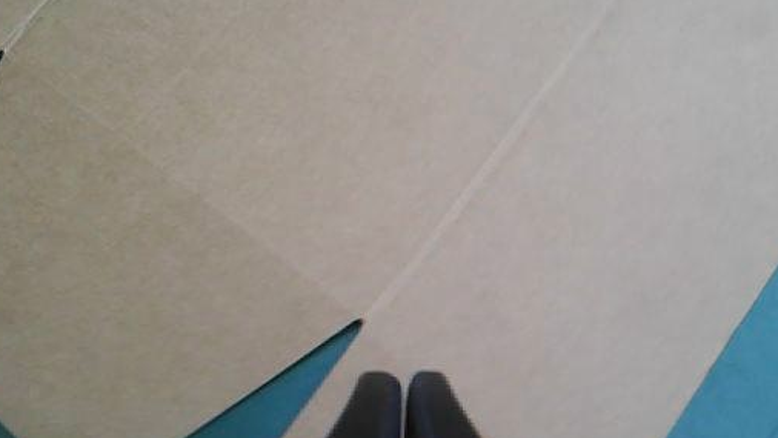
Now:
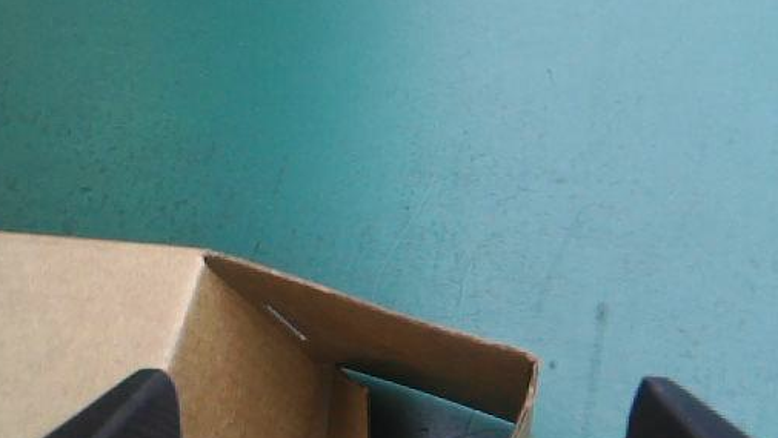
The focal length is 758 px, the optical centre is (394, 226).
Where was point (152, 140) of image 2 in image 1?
out of view
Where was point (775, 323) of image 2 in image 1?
out of view
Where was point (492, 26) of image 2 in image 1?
out of view
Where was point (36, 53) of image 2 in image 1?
out of view
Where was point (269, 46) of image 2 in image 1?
out of view
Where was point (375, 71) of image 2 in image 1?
out of view
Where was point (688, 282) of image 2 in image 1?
out of view
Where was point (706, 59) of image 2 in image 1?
out of view
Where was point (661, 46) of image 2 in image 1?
out of view
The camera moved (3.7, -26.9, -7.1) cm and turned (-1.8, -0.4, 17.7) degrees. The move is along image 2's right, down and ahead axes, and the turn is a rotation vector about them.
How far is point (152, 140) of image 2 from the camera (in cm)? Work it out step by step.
In image 1: out of view, so can't triangulate
Depth ≈ 46.4 cm
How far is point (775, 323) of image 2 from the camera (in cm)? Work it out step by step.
In image 1: out of view, so can't triangulate
Depth ≈ 37.8 cm
